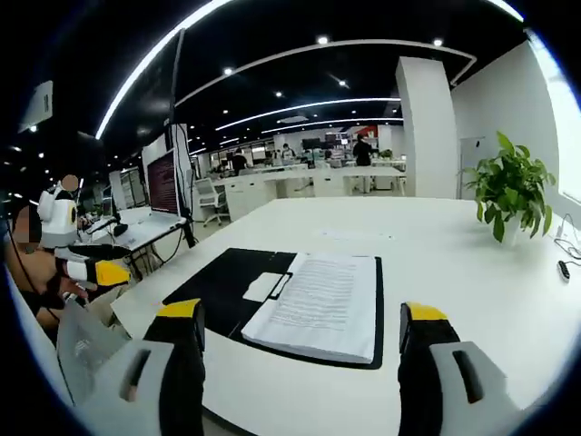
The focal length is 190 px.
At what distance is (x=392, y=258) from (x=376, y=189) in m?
4.742

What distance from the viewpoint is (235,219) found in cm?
305.2

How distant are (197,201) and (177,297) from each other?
131.24 inches

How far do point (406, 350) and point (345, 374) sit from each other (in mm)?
174

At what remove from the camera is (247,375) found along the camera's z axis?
0.208 metres

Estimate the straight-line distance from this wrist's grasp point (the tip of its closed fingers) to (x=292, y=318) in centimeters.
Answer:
21.0

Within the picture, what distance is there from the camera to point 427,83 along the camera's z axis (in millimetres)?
1725

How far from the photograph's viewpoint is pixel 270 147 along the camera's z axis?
560.9 cm

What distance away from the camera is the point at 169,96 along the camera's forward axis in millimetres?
333

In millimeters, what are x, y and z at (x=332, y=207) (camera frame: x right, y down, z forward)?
(178, -79, 981)

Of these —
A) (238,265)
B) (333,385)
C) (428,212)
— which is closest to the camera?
(333,385)

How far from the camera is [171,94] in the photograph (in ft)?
1.093

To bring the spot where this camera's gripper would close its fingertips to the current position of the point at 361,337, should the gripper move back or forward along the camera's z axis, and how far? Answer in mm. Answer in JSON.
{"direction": "forward", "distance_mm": 117}

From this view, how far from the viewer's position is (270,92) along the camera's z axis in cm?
383.1

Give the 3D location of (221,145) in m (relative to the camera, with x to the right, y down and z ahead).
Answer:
(-2.507, -2.502, 5.507)

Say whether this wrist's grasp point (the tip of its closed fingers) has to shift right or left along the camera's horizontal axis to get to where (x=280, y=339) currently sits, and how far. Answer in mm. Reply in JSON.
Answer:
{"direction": "left", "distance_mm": 32}

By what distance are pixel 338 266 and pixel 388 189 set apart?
4.850 m

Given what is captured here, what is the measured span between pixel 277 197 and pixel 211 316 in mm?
3125

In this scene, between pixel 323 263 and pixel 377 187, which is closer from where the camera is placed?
pixel 323 263

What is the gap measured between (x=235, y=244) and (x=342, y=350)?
0.535 m

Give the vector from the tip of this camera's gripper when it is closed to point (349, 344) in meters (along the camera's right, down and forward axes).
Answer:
(0.072, 0.117, 0.107)

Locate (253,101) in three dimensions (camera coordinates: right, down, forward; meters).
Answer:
(-1.165, -3.178, 4.187)

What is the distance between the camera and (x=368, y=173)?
2493 millimetres

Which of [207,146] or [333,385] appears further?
[207,146]

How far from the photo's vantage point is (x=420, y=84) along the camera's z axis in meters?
1.776

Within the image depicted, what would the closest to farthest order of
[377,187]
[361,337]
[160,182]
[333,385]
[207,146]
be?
[333,385] < [361,337] < [160,182] < [377,187] < [207,146]

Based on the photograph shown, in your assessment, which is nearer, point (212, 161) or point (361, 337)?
point (361, 337)
